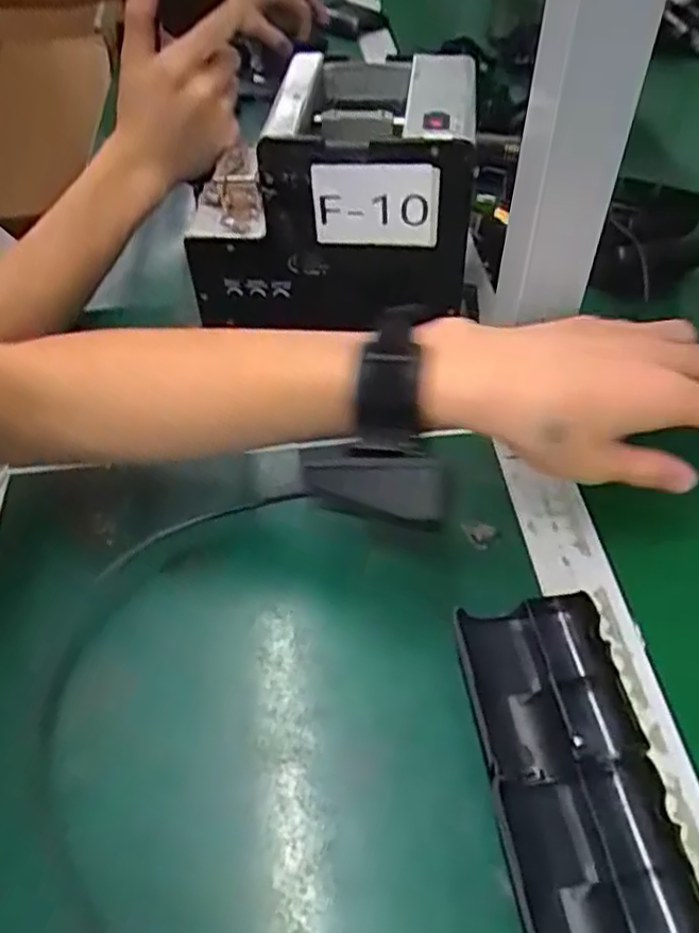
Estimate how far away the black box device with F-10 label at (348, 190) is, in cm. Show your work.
Endpoints: (189, 225), (469, 225)
Real size ≈ 18.7 cm
Size in pixels = 469 - 189 = 280 px
Focal length ≈ 730 px
Depth = focal length · real size / size in pixels = 730 · 18.7 / 280 = 48.8 cm
